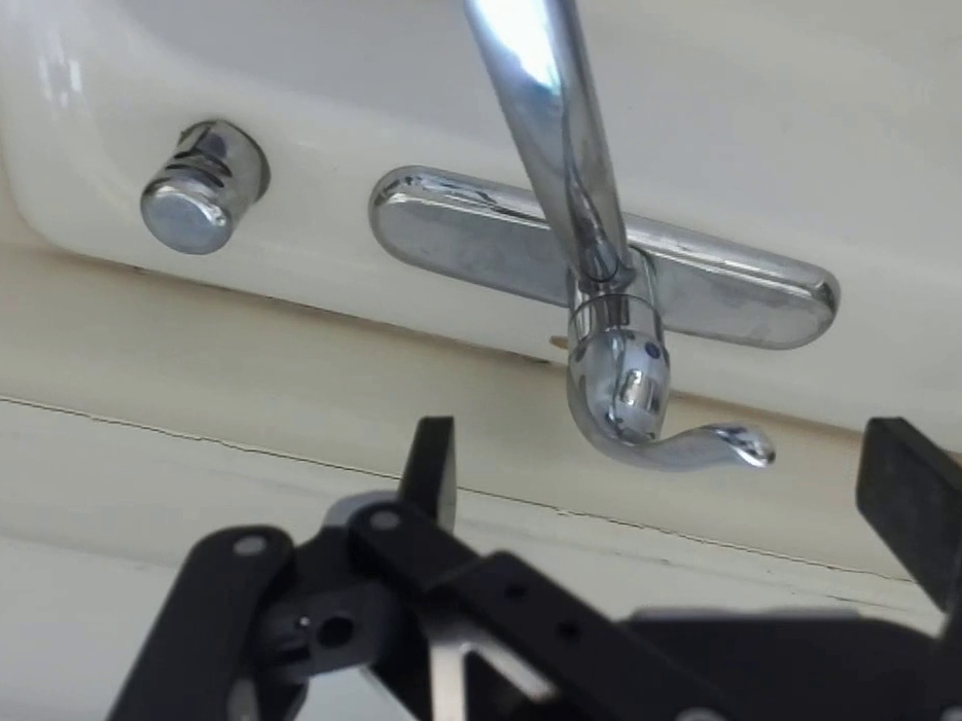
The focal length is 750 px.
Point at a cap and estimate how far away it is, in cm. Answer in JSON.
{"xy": [205, 191], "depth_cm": 34.0}
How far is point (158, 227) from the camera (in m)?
0.346
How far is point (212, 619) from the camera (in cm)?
9.2
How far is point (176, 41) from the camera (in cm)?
35.6
